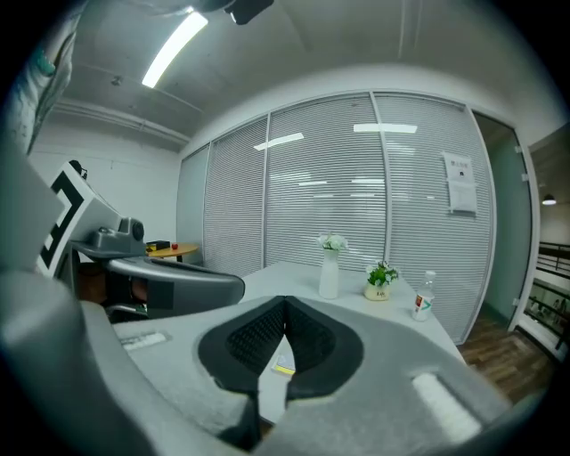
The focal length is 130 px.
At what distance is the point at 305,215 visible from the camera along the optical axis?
1.19 m

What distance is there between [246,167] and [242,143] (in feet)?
1.25

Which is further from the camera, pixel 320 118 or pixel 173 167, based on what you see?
pixel 173 167

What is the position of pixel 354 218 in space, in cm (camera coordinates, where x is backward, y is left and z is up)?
(-100.9, -54.2, 8.0)

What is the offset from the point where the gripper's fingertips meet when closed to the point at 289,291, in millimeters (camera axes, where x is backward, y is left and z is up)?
(-561, -21, -279)

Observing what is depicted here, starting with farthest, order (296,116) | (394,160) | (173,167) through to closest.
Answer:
1. (173,167)
2. (296,116)
3. (394,160)

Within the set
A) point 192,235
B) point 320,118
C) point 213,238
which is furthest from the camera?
point 192,235

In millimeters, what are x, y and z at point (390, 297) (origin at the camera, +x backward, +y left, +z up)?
(-533, -524, -350)

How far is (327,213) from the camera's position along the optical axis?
110.3cm

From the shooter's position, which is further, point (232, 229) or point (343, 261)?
point (232, 229)

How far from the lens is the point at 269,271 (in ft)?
3.23

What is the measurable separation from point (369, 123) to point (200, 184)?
235.8 centimetres

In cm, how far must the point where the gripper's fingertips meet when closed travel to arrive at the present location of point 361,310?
56.7

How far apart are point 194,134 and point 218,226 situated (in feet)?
7.21

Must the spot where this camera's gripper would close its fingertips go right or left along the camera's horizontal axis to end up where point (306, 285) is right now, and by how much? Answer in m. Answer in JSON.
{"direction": "right", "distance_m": 0.127}

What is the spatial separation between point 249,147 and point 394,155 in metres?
1.51

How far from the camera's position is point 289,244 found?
1.26 meters

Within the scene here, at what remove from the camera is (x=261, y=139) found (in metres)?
1.39

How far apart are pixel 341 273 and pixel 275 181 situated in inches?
40.76

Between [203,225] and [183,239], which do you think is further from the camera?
[183,239]

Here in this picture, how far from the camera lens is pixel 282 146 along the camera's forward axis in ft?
4.16

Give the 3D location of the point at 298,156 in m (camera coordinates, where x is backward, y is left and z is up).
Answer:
(-1.197, -0.119, 0.695)

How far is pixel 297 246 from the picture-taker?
122.4 cm

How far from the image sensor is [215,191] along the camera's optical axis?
1.73 metres

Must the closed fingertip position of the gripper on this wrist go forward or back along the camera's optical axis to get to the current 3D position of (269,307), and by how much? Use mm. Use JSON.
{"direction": "back", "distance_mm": 18}

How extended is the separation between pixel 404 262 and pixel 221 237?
6.450ft

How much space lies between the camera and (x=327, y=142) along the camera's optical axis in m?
1.08
